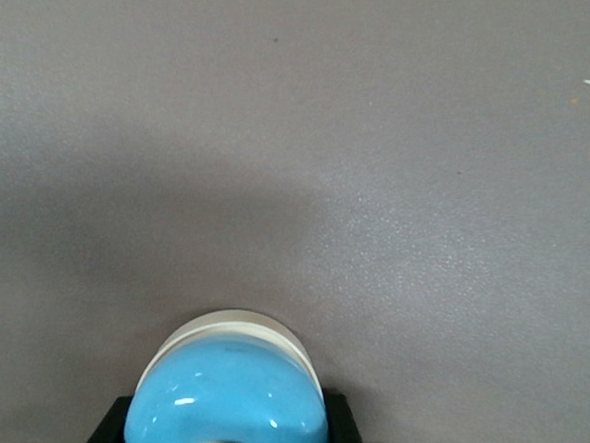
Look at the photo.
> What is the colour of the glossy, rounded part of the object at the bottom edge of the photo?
The glossy, rounded part is light blue.
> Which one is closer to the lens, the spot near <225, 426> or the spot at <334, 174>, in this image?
the spot near <225, 426>
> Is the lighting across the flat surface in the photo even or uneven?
The lighting is uneven, with a darker shadowed area on the left and a brighter sheen on the right.
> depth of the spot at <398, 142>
15.4 cm
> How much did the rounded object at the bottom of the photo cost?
The price of the object cannot be determined from the photo.
